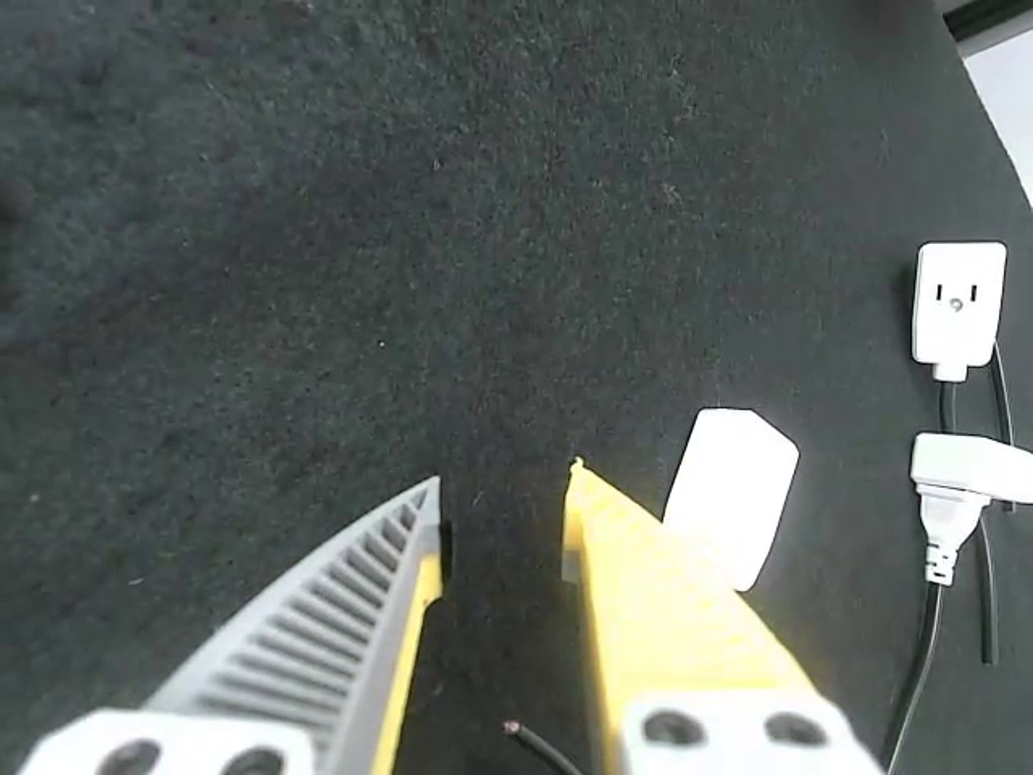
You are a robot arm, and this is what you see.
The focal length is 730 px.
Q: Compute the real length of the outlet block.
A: Approximately 5.5 centimeters
